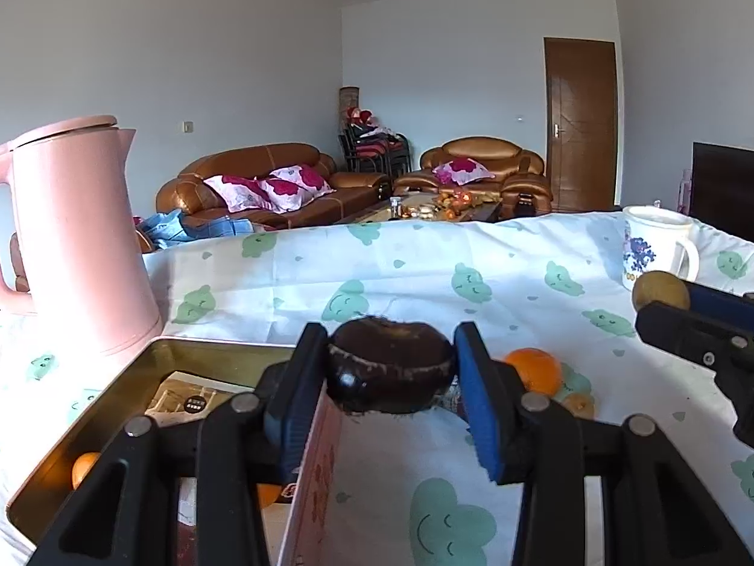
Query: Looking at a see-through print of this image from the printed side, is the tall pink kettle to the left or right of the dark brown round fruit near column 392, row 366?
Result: left
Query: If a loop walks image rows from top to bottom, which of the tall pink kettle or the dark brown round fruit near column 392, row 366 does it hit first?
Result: the tall pink kettle
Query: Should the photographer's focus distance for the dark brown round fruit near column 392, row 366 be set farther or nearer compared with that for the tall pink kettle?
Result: nearer
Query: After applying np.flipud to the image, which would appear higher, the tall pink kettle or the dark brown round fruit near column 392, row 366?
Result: the dark brown round fruit
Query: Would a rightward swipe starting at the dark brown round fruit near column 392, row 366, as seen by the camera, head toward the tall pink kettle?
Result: no
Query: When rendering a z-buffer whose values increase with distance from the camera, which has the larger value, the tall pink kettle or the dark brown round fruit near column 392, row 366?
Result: the tall pink kettle
